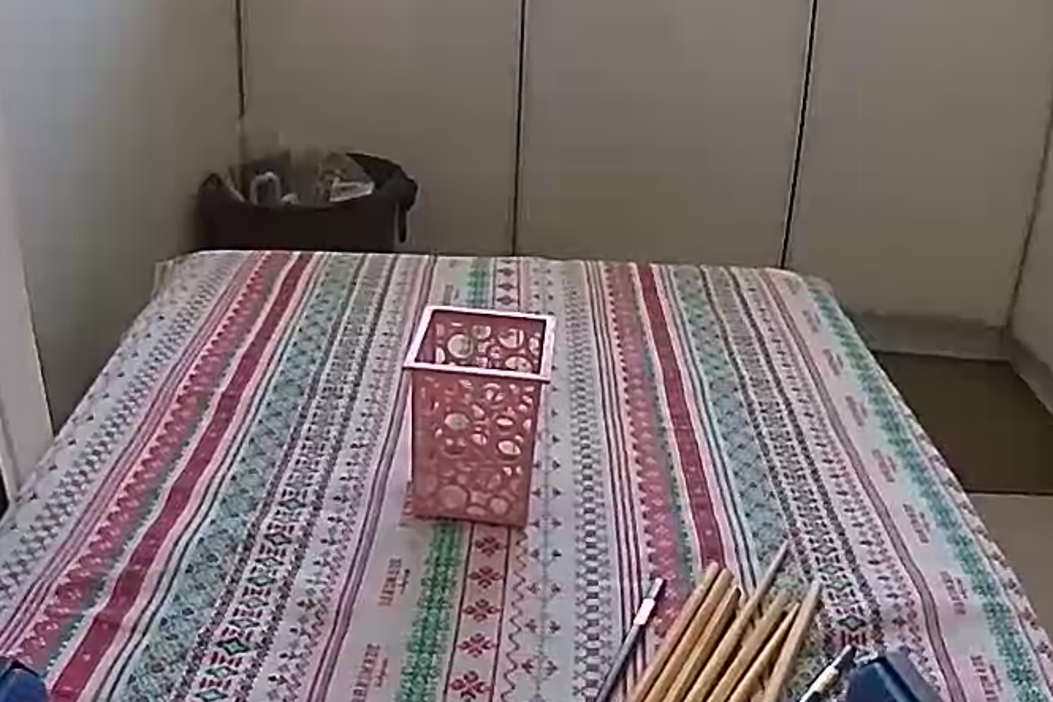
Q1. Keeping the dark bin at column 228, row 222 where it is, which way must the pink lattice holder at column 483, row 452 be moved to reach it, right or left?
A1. left

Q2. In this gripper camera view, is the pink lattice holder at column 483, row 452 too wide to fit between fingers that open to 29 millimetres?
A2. yep

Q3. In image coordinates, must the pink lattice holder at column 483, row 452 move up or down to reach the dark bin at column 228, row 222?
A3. up

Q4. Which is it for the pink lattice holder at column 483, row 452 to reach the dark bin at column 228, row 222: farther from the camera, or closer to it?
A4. farther

